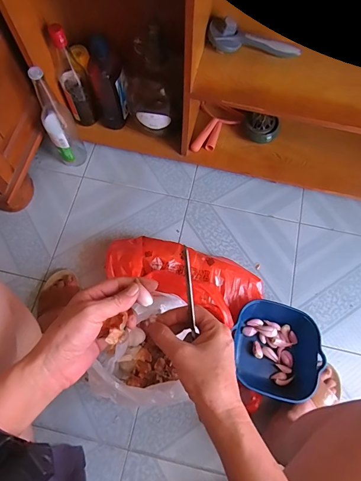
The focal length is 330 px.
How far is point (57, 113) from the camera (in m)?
0.751
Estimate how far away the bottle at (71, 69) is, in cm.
78.8
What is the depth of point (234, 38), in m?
0.661
